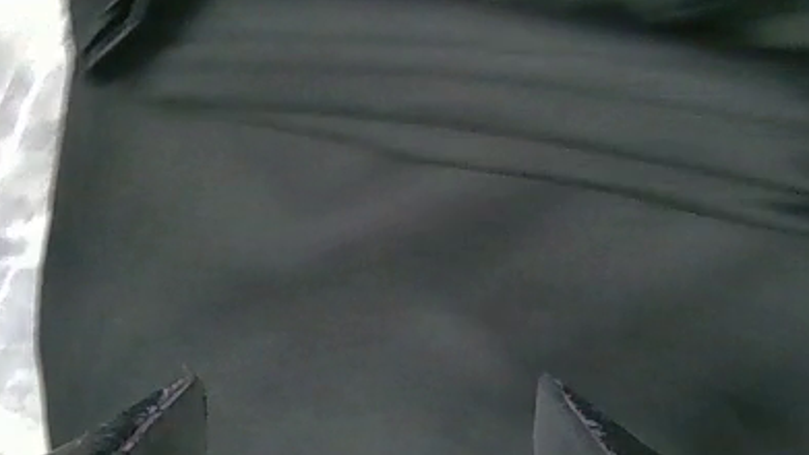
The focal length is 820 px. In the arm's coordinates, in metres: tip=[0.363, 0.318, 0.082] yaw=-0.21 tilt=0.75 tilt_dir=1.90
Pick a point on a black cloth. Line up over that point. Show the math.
Black cloth: at (381, 187)
Where the gripper would land: (484, 316)
Gap right in the image ~ -0.028 m
Gap up in the image ~ 0.031 m
Image right, in the arm's axes = (cos(yaw), sin(yaw)) = (cos(-0.21), sin(-0.21)) = (0.978, -0.208)
Image up, in the arm's axes = (-sin(yaw), cos(yaw)) = (0.208, 0.978)
Move = gap right * image right + gap up * image up = -0.028 * (0.978, -0.208) + 0.031 * (0.208, 0.978) = (-0.021, 0.036) m
Goal = tip + move = (0.363, 0.318) + (-0.021, 0.036) = (0.342, 0.354) m
Length of the move = sqrt((-0.021)**2 + 0.036**2) = 0.042 m
Lined up to begin with (within 0.02 m)? 0.042 >= 0.02, so no
